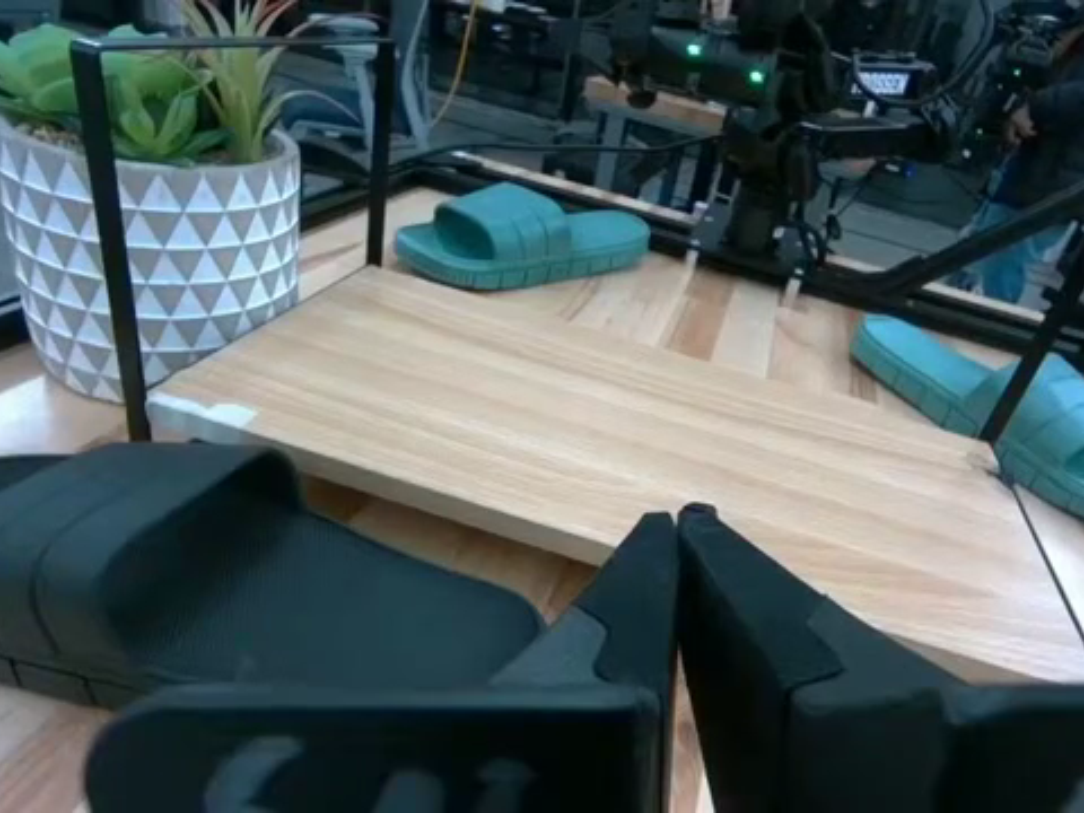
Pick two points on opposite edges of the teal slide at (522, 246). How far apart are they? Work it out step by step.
True span ≈ 7.9 cm
Endpoints: (517, 186), (526, 285)
Span in pixels = √((526 - 517)² + (285 - 186)²) = 99 px
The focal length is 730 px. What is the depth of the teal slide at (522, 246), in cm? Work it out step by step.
Depth = focal length × true span / span in pixels = 730 × 7.9 / 99 = 58.3 cm
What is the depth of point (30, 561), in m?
0.214
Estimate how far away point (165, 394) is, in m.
0.311
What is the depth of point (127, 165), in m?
0.311
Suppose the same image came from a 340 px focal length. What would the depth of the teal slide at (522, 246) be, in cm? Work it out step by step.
Depth = focal length × true span / span in pixels = 340 × 7.9 / 99 = 27.1 cm
